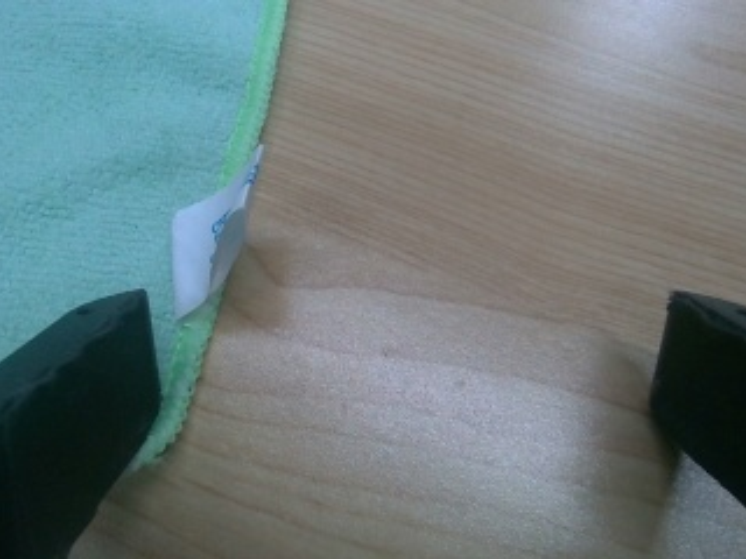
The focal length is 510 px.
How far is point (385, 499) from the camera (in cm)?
9.2
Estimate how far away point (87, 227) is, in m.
0.115
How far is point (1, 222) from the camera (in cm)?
11.6
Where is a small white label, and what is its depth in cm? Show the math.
Position in the image: (210, 243)
Opposite edges: (174, 222), (240, 236)
Apparent span = √((240 − 174)² + (236 − 222)²) = 67 px
Real span ≈ 1.4 cm
Depth = focal length × real span ÷ apparent span = 510 × 1.4 ÷ 67 = 10.7 cm
